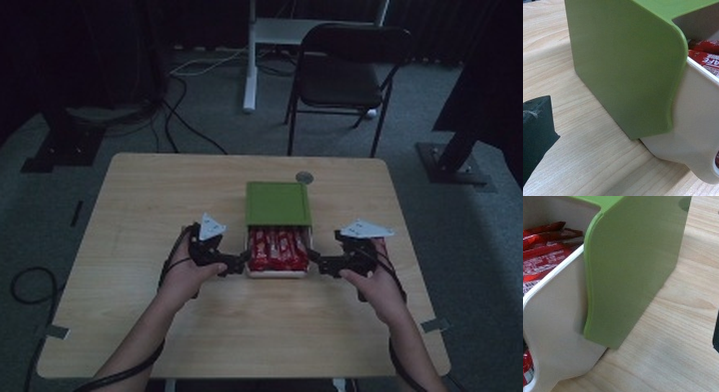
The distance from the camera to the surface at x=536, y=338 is 0.089 m.
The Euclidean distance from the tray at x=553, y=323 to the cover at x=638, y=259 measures 0.075 m.
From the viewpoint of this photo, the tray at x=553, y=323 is 0.095 m away.
